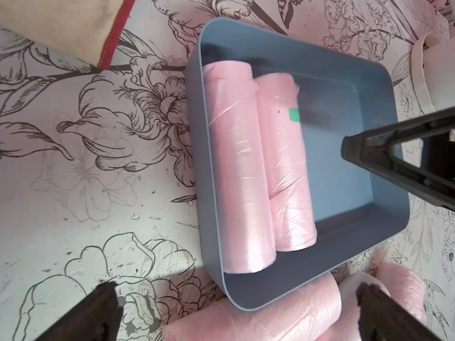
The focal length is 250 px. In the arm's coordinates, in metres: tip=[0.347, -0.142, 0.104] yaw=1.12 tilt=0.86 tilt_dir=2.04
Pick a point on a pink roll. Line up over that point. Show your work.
Pink roll: at (277, 103)
Spot straight below the gripper: (162, 257)
Offset right in the picture ≈ 0.064 m
Offset up in the picture ≈ 0.102 m
Picture right, in the arm's axes = (cos(yaw), sin(yaw)) = (cos(1.12), sin(1.12)) = (0.436, 0.900)
Picture up, in the arm's axes = (-sin(yaw), cos(yaw)) = (-0.900, 0.436)
Move = offset right · picture right + offset up · picture up = 0.064 · (0.436, 0.900) + 0.102 · (-0.900, 0.436) = (-0.064, 0.102) m
Target = tip + move = (0.347, -0.142) + (-0.064, 0.102) = (0.283, -0.040) m
Distance to move = √((-0.064)² + 0.102²) = 0.120 m
Lined up already (within 0.02 m)? 0.120 ≥ 0.02, so no
